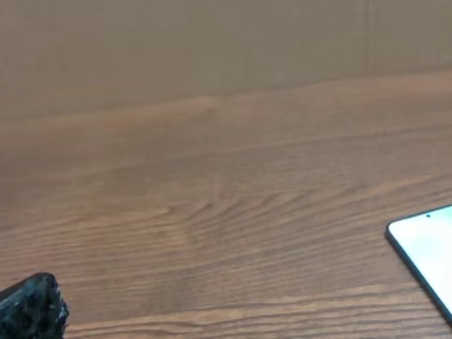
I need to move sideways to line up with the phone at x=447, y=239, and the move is 12.9 centimetres right.
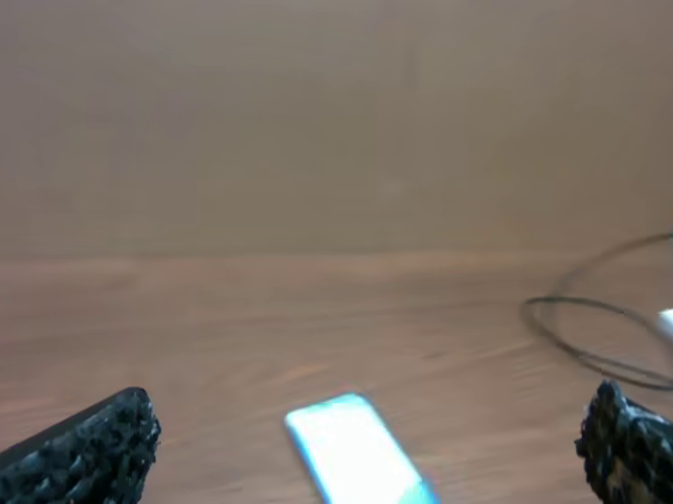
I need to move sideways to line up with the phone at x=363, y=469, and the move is 1.1 centimetres left.
